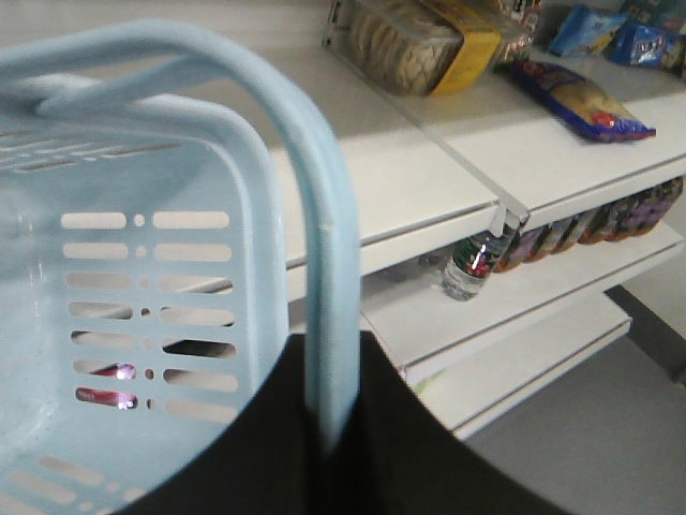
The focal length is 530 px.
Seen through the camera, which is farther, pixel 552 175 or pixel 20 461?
pixel 552 175

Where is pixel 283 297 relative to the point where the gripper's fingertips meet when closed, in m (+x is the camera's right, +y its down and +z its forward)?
(-0.021, -0.004, 0.105)

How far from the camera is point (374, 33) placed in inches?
27.13

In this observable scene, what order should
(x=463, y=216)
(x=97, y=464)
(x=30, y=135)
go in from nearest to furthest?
(x=30, y=135) → (x=97, y=464) → (x=463, y=216)

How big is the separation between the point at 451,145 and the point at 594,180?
0.191 meters

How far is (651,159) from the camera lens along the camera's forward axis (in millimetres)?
766

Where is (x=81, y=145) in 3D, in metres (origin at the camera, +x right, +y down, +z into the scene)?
(-0.105, -0.038, 0.224)

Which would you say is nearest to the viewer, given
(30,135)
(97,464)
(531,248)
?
(30,135)

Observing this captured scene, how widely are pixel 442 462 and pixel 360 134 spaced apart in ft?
1.856

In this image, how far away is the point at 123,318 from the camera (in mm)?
284

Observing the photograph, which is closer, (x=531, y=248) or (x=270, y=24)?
(x=270, y=24)

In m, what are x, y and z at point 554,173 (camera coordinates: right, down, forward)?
(0.277, -0.079, 0.663)

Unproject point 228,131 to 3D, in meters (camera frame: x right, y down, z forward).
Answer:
(-0.041, -0.042, 0.211)

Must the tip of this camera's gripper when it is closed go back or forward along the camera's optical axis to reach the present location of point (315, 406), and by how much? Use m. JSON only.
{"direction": "back", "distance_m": 0.038}

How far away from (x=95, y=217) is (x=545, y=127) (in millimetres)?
654

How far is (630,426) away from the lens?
1436 millimetres

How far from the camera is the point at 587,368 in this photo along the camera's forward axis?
1542mm

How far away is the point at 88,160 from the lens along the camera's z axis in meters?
0.251

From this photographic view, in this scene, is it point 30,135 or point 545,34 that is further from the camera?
point 545,34

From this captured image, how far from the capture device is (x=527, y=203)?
23.39 inches

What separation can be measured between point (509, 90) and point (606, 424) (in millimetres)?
1045

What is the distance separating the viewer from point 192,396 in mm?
257

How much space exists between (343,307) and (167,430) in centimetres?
22.1

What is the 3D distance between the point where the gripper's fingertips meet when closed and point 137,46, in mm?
91

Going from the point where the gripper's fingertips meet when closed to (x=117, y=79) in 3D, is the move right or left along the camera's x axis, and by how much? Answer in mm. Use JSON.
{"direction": "left", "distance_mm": 63}

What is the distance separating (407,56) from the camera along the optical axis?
0.669 meters

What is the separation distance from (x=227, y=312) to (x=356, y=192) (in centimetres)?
30.6
